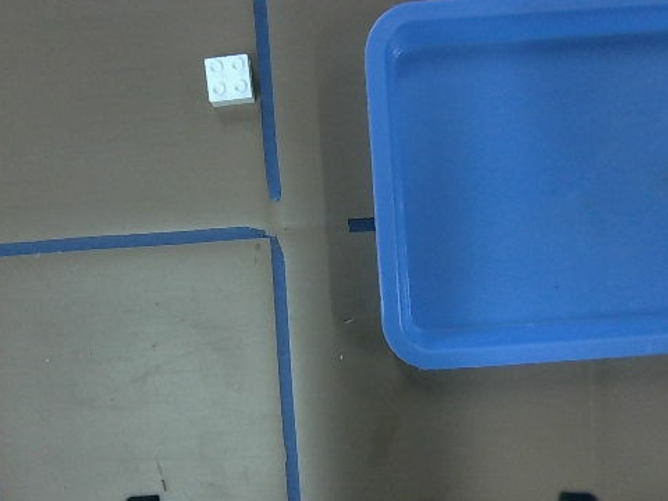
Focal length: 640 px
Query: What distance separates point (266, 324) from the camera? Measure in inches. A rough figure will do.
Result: Around 20 inches.
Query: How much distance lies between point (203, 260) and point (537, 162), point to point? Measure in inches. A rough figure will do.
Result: About 11 inches apart.
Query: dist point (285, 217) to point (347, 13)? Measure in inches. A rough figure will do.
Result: Close to 6 inches.
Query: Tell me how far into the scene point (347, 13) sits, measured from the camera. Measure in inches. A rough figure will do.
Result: 20 inches or so.
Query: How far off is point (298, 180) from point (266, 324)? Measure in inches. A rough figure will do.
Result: That's roughly 5 inches.
